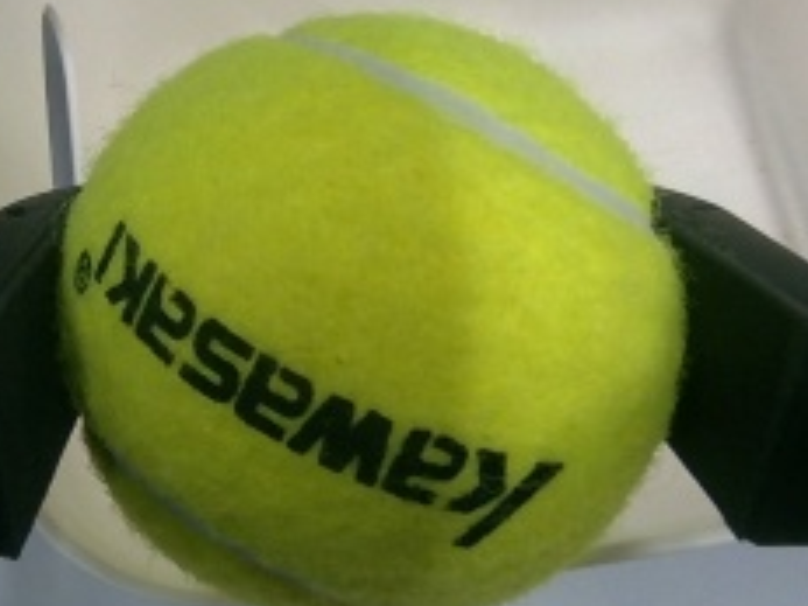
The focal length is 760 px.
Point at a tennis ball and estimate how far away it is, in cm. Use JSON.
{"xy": [372, 292], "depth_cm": 6.5}
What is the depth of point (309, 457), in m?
0.07
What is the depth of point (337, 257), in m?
0.07
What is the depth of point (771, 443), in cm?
7.4
